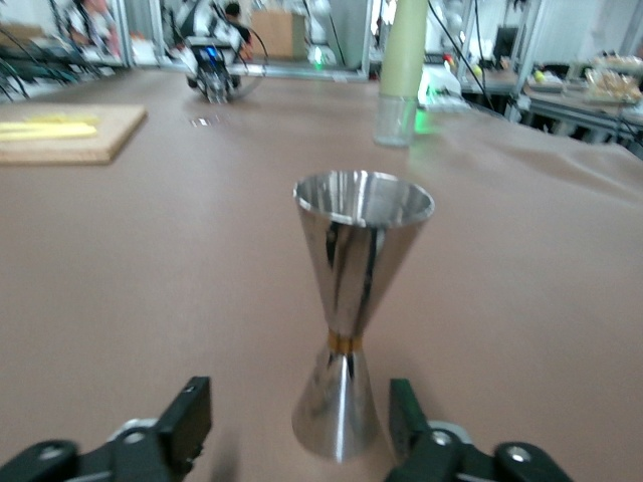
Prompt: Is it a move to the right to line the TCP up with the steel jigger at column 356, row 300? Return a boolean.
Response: true

